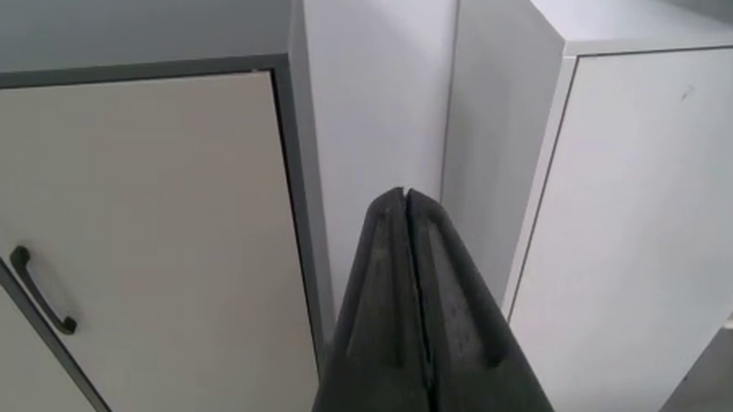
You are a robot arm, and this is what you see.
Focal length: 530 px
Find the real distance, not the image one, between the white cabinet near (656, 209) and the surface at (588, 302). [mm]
116 millimeters
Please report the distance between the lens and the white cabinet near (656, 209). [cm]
40.9 centimeters
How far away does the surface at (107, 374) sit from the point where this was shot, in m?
0.497 meters
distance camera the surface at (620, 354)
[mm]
547 millimeters
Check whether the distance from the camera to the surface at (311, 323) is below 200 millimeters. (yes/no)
No
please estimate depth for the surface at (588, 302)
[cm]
48.2 centimeters
